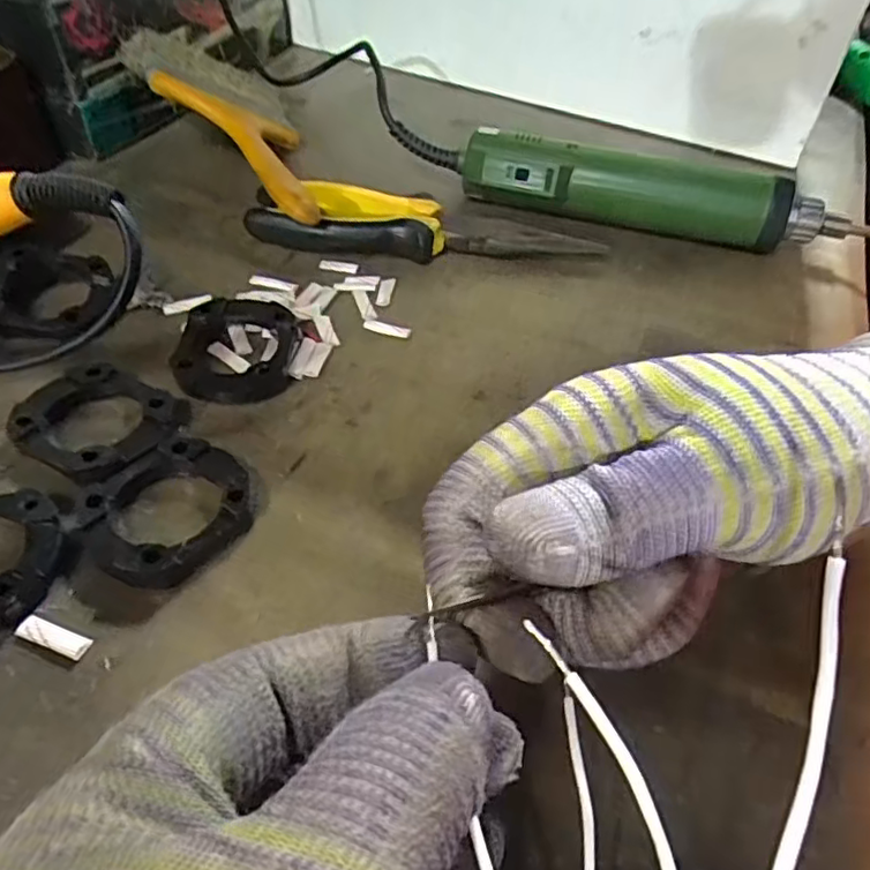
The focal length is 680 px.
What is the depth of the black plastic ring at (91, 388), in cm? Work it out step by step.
Opposite edges: (7, 432), (191, 412)
Physical size parallel to the image plane ~ 7.3 cm
Size in the image = sqrt((191 - 7)**2 + (432 - 412)**2) = 185 px
Depth = focal length * physical size / size in the image = 680 * 7.3 / 185 = 26.8 cm
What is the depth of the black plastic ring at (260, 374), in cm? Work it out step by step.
Opposite edges: (172, 353), (294, 352)
Physical size parallel to the image plane ~ 5.4 cm
Size in the image = sqrt((294 - 172)**2 + (353 - 352)**2) = 122 px
Depth = focal length * physical size / size in the image = 680 * 5.4 / 122 = 30.1 cm
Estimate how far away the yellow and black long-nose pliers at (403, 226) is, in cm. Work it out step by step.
Opposite edges: (245, 215), (607, 246)
Physical size parallel to the image plane ~ 19.7 cm
Size in the image = sqrt((607 - 245)**2 + (246 - 215)**2) = 363 px
Depth = focal length * physical size / size in the image = 680 * 19.7 / 363 = 36.9 cm
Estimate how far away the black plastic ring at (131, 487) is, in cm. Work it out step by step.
Opposite edges: (94, 562), (245, 466)
Physical size parallel to the image plane ~ 6.4 cm
Size in the image = sqrt((245 - 94)**2 + (562 - 466)**2) = 179 px
Depth = focal length * physical size / size in the image = 680 * 6.4 / 179 = 24.3 cm
